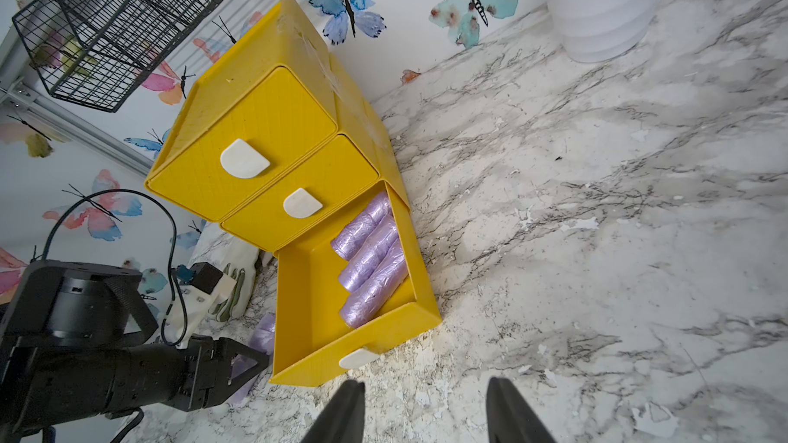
In this image, the depth of the purple roll at pixel [365, 302] is roughly 33.0 cm.
Ignoring sideways offset, the white flower pot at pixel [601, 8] is ahead of the fingertips along the tool axis by 31.4 cm.
Lining up the fingers on the white flower pot means moving them 19.2 cm right and 14.9 cm up.
